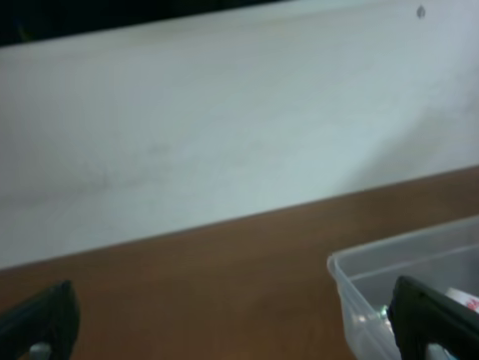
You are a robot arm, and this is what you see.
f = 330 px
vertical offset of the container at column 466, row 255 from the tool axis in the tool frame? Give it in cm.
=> 16.1 cm down.
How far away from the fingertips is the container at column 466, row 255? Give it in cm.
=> 37.2 cm.
